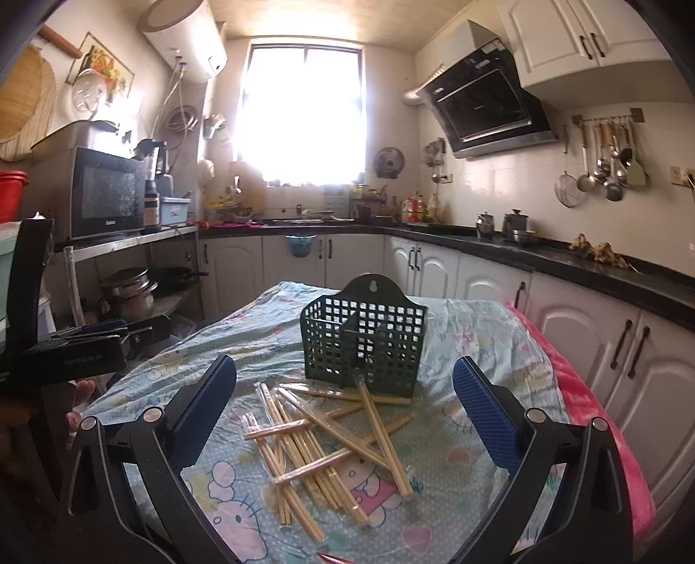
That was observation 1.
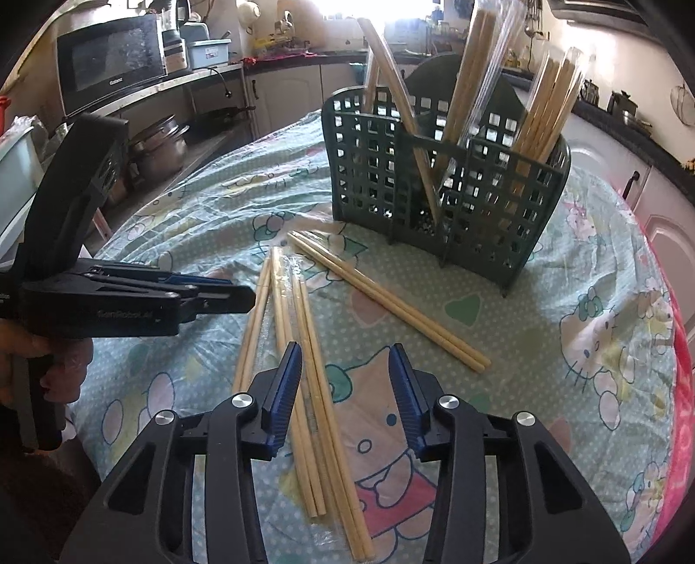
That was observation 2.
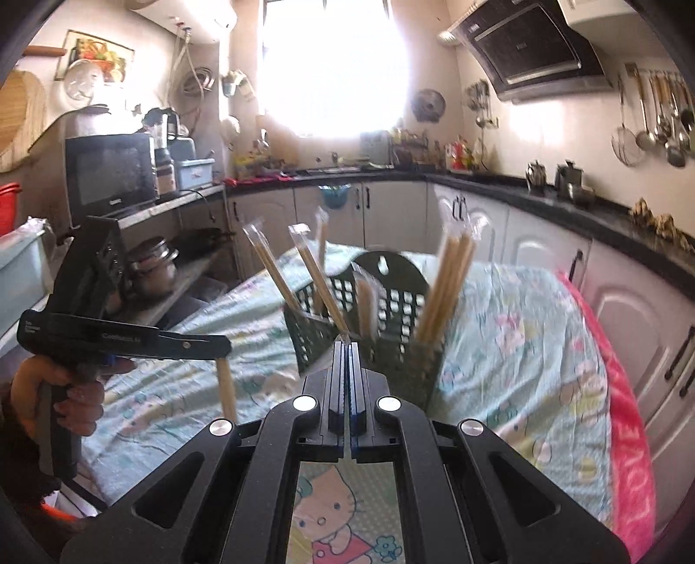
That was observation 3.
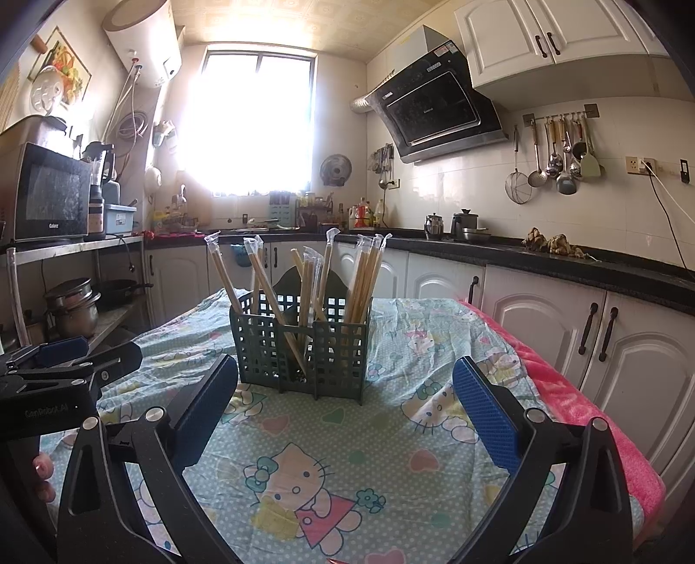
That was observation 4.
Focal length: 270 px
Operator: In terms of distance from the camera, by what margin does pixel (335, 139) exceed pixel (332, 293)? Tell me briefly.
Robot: My estimate is 72.3 inches.
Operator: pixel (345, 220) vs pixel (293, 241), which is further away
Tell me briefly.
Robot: That would be pixel (345, 220).
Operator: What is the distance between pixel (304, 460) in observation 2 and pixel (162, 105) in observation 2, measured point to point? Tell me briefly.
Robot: It comes to 64.2 inches.
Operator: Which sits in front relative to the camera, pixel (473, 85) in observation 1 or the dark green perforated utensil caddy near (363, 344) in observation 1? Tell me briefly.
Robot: Pretty sure it's the dark green perforated utensil caddy near (363, 344) in observation 1.
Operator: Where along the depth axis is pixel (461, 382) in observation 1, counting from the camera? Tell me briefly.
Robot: 4.0 inches or so.
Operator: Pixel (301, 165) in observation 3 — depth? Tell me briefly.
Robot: Depth: 76.8 inches.
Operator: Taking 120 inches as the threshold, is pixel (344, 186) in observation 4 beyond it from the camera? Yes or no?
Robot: no
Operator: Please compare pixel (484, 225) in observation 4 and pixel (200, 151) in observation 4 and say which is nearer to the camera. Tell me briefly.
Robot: Pixel (484, 225) in observation 4, I think.
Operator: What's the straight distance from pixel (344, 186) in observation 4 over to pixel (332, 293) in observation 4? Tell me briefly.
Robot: Close to 83.5 inches.
